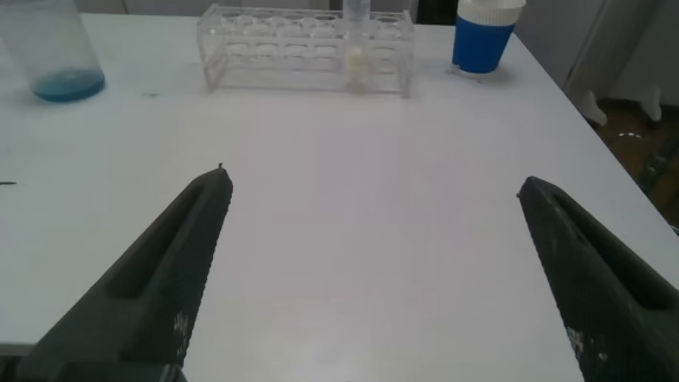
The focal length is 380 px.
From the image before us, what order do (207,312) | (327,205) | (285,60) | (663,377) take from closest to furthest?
(663,377), (207,312), (327,205), (285,60)

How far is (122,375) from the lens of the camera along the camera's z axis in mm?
61

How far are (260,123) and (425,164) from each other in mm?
175

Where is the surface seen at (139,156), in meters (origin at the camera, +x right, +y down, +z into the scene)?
(-0.187, -0.032, 0.358)

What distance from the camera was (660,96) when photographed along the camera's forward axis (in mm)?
1714

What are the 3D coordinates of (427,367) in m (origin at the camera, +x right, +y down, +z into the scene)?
(0.052, 0.104, 0.221)

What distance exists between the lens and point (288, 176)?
13.40 inches

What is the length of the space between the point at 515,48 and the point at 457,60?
0.445 ft

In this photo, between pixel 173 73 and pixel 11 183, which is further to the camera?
pixel 173 73

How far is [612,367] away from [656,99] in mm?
2154

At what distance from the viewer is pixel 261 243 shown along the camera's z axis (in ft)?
0.936

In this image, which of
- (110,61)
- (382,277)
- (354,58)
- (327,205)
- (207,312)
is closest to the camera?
(207,312)

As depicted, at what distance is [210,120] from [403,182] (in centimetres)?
21.6

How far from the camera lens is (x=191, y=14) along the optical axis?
1.314 metres

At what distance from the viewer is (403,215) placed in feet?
1.013

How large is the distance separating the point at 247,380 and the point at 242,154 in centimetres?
21.1

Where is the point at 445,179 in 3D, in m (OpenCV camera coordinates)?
(0.095, -0.010, 0.341)

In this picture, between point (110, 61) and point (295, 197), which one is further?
point (110, 61)

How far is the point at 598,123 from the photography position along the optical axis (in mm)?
1620

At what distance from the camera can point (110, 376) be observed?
6.0 centimetres

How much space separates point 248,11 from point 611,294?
0.486 m

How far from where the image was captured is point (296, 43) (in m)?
0.429
